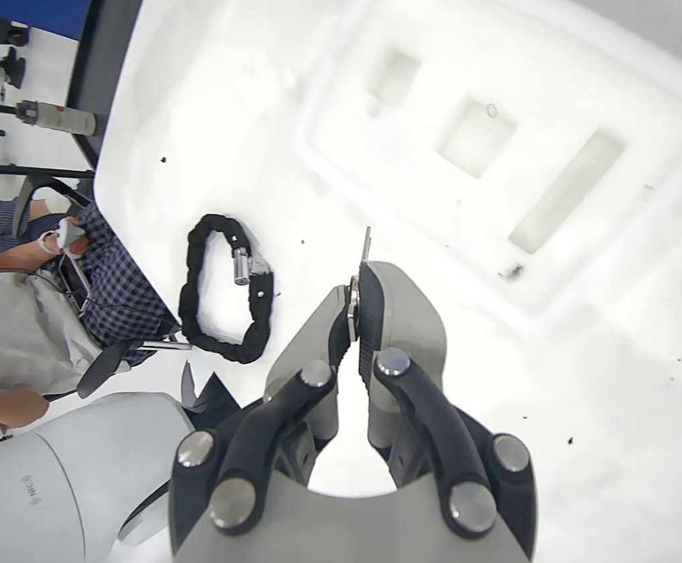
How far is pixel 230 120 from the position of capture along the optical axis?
0.427 m

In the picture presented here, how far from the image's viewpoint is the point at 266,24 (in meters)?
0.371

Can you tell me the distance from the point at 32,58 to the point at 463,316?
3542mm

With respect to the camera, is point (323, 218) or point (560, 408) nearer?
point (560, 408)

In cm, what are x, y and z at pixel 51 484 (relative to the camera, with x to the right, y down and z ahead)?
(-37.5, 26.1, 39.8)

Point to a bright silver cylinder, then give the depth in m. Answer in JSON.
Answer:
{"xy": [240, 264], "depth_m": 0.405}

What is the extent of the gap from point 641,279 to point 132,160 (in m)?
0.720

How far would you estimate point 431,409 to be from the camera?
0.074 meters

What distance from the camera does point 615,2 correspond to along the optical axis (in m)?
0.202

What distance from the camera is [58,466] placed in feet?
1.365

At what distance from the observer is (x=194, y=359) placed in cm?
104.0

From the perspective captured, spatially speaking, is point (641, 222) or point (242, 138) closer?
point (641, 222)

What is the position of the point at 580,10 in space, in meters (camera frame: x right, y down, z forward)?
(0.156, -0.178, 0.183)

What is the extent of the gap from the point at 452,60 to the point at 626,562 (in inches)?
19.00

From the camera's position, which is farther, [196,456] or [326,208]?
[326,208]

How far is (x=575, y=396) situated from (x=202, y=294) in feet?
1.660

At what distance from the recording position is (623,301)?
23.3 cm

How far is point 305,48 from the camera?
349mm
